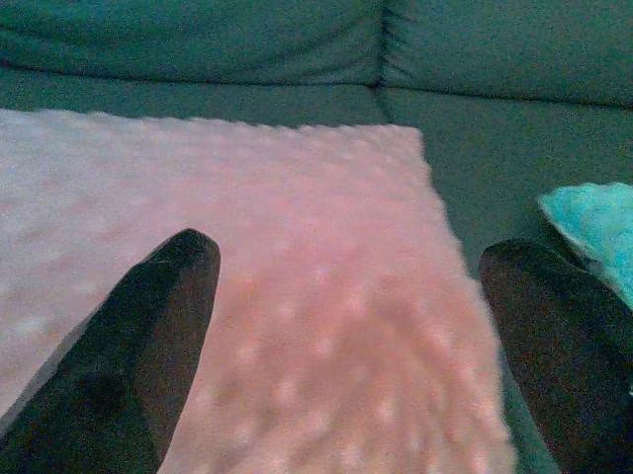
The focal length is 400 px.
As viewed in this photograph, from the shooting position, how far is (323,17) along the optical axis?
1.358ft

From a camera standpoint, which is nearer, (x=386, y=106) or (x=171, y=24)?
(x=171, y=24)

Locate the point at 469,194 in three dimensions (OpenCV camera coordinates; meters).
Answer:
(0.137, -0.036, 0.357)

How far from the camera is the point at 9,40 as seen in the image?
1.195 feet

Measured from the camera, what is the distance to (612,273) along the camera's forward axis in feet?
0.85

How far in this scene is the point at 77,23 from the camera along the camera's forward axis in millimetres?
355

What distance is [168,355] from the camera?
70 mm

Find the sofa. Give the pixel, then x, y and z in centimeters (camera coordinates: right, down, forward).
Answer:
[247, 59], at (-7.3, -18.5, 42.2)

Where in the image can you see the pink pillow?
(296, 296)

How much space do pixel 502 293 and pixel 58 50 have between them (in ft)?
1.46

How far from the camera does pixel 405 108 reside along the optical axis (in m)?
0.46

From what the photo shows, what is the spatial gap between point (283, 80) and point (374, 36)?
116 mm

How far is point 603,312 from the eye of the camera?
6.5cm

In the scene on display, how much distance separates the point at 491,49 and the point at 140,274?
1.676 feet

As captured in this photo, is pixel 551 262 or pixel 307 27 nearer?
pixel 551 262

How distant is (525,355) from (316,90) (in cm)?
42.3

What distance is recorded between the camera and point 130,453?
0.203ft

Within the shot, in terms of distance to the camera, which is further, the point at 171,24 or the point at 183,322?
the point at 171,24

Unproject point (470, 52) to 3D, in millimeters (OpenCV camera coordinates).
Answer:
(182, -215, 469)
